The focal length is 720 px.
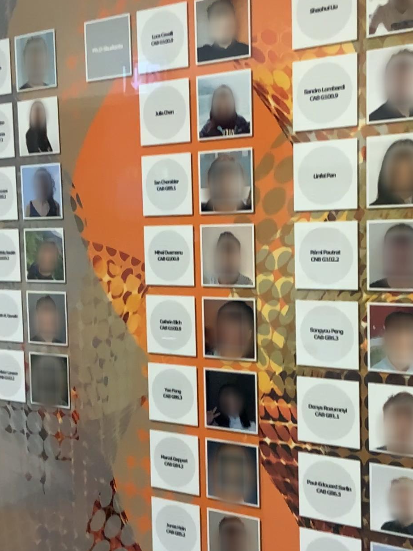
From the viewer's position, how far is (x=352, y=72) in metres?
0.76

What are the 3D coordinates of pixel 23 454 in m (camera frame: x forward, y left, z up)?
(1.07, 0.27, -0.26)

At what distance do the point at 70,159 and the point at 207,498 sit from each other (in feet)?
1.57

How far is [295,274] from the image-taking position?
0.81 m

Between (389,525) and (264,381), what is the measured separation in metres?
0.21

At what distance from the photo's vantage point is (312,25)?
2.55ft

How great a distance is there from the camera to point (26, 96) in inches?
39.8

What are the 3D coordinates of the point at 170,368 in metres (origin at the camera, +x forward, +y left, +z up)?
(0.91, 0.04, -0.12)

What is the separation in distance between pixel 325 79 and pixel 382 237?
183 mm

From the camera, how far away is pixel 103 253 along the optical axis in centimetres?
95

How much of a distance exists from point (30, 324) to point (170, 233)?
0.93 feet

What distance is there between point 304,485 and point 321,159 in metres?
0.37

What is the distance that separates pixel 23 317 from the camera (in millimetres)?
1047

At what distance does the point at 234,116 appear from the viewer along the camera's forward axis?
0.83m

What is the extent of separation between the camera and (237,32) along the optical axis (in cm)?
82

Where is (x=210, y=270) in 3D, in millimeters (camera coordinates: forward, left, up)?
(869, -6, 6)

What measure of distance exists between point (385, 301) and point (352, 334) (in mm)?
54

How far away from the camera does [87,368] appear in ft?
3.23
